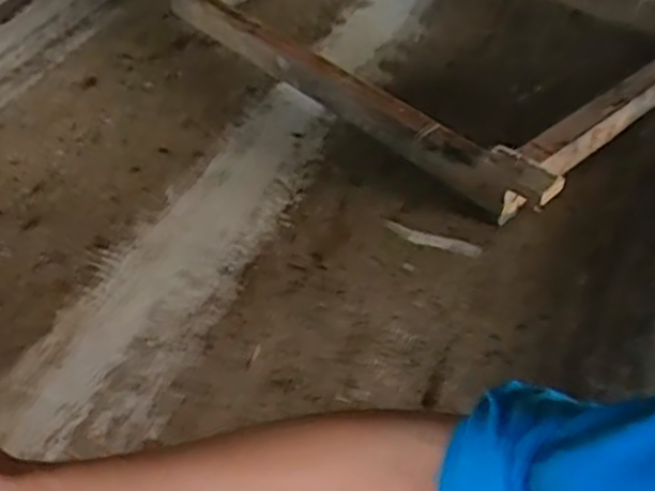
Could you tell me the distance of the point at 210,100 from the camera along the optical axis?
34.07 inches

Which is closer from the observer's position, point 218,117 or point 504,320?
point 504,320

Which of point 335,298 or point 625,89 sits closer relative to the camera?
point 335,298

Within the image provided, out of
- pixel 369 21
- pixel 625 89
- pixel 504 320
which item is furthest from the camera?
pixel 369 21

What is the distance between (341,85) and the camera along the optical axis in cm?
79.5

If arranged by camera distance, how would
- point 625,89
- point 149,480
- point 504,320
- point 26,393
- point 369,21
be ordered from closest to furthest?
point 149,480, point 26,393, point 504,320, point 625,89, point 369,21

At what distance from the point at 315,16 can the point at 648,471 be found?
2.636 ft

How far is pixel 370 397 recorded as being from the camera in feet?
1.916

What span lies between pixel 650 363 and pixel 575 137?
236mm

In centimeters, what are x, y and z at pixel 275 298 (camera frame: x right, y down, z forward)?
(-4.4, 4.5, 65.6)

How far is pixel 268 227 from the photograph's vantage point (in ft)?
2.338

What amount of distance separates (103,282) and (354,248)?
8.62 inches

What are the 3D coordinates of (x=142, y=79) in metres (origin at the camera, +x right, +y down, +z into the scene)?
(-0.209, -0.188, 0.880)

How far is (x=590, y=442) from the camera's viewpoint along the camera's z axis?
0.306 meters

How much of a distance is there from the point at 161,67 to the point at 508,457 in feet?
2.291

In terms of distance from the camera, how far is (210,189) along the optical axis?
75.2 cm

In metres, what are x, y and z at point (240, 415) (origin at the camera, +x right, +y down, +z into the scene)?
(-0.064, 0.125, 0.574)

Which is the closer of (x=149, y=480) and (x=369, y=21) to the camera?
(x=149, y=480)

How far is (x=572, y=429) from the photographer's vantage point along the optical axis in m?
0.318

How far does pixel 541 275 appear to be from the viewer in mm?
679

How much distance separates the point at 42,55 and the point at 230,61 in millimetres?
229

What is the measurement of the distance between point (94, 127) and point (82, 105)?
0.160ft

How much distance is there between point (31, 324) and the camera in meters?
0.628
